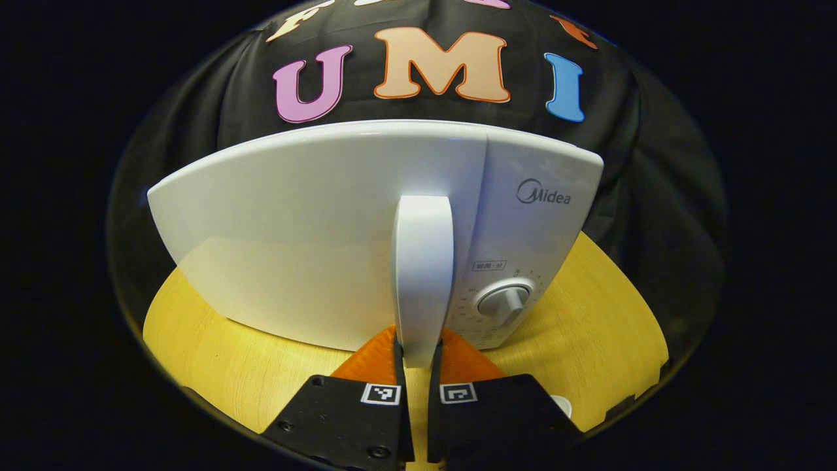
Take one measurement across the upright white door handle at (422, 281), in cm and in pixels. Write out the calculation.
Physical size ≈ 2.1 cm
Endpoints: (395, 282), (451, 280)
Size in pixels = sqrt((451 - 395)^2 + (282 - 280)^2) = 56 px
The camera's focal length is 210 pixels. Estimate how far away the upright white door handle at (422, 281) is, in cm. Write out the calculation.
Distance = focal length * physical size / size in pixels = 210 * 2.1 / 56 = 7.9 cm
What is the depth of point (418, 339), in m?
0.099
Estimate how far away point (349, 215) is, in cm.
8.7
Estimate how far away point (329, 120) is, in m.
0.460
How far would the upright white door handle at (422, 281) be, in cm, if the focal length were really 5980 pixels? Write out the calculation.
Distance = focal length * physical size / size in pixels = 5980 * 2.1 / 56 = 224.2 cm
